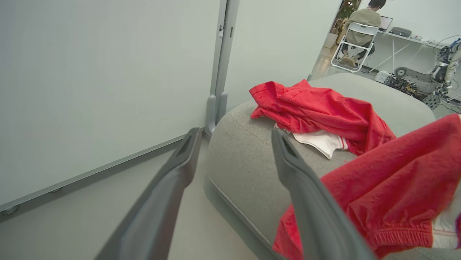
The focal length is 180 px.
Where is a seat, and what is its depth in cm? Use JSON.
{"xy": [368, 30], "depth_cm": 252.2}
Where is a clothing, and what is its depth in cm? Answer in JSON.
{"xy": [364, 16], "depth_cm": 250.4}
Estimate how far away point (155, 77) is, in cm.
52.6
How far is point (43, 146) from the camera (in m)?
0.402
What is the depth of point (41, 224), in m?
0.436
